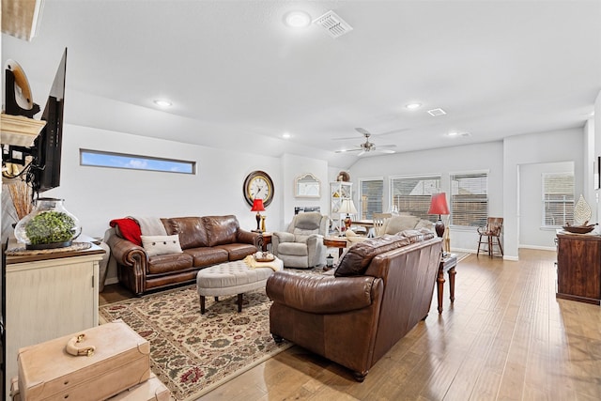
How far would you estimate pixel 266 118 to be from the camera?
4.73 meters

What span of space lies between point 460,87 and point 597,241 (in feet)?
8.16

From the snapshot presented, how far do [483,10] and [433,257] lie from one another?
1990 mm

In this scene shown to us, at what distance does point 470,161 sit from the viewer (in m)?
6.91

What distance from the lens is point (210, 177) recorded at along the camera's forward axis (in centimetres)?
565

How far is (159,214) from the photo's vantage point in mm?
4895

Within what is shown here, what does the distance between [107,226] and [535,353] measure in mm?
5263

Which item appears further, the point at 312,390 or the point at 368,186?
the point at 368,186

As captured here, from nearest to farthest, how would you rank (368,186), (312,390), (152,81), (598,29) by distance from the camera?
1. (312,390)
2. (598,29)
3. (152,81)
4. (368,186)

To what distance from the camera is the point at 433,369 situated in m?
2.15

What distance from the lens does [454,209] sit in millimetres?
7191

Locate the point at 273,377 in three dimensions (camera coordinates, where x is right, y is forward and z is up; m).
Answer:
(-0.19, 2.06, -1.26)

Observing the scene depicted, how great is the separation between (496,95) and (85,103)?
17.4ft

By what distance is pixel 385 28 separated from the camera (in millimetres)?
2248

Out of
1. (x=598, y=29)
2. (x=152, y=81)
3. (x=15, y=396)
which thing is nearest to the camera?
(x=15, y=396)

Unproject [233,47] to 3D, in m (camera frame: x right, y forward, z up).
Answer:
(-0.59, 2.55, 1.35)

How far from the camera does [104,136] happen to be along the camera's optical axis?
4.33 m

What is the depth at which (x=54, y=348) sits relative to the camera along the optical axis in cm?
99

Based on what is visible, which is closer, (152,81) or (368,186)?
(152,81)

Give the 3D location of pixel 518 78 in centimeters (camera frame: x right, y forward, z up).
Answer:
(239, 316, 134)

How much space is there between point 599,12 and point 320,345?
10.3ft

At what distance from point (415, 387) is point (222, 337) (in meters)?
1.64

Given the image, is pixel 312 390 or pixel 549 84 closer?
pixel 312 390
